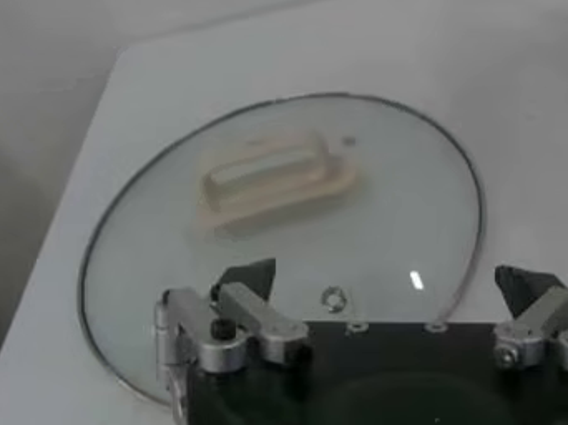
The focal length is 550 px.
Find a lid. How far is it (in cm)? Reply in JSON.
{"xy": [324, 183], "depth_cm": 35.8}
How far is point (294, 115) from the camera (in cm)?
46.8
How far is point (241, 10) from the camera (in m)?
0.651
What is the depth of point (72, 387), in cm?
31.9
